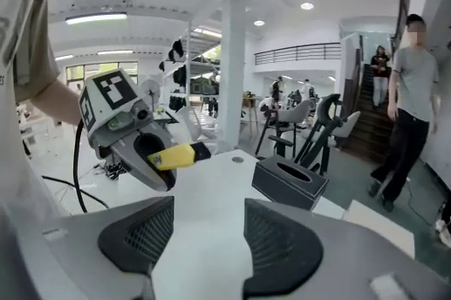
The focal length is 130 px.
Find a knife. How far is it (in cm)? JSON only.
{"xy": [176, 155], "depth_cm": 15.0}
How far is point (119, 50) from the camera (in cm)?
340.5
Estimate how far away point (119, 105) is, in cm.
15.0
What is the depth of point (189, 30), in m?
1.33
